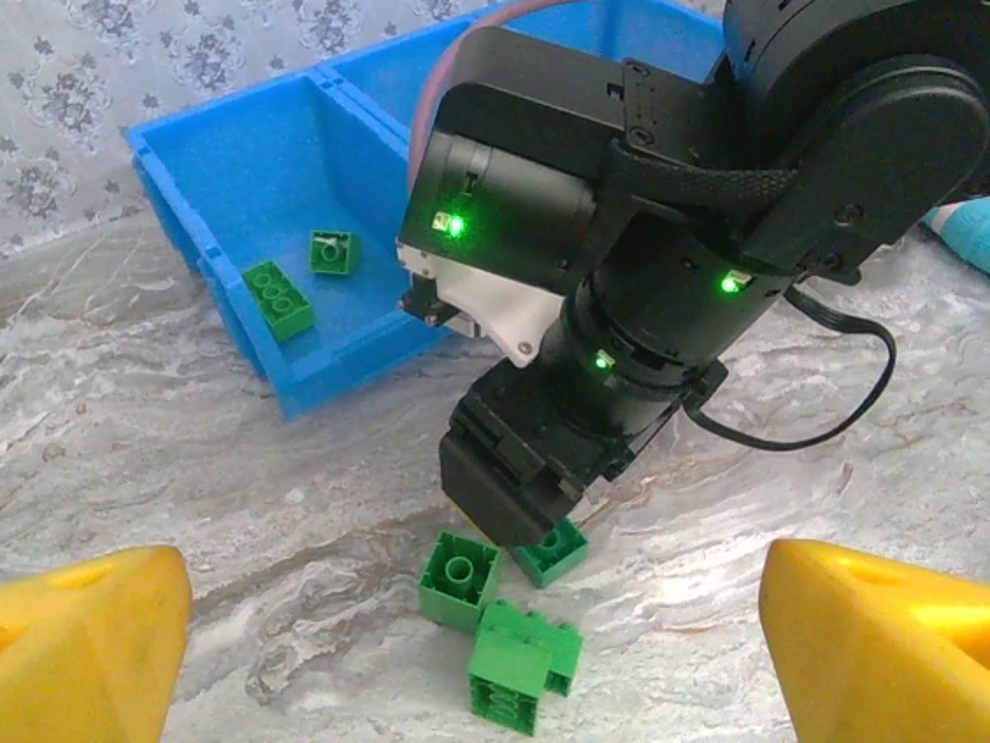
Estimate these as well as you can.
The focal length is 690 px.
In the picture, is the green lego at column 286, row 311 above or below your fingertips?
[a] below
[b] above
[b] above
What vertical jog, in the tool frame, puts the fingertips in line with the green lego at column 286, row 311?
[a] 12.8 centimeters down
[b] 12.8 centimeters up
[a] 12.8 centimeters down
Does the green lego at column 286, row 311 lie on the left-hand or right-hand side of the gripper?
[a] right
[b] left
[b] left
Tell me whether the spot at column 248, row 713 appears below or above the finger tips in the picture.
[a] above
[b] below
[b] below
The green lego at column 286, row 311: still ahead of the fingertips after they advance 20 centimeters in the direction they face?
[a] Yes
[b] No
[a] Yes
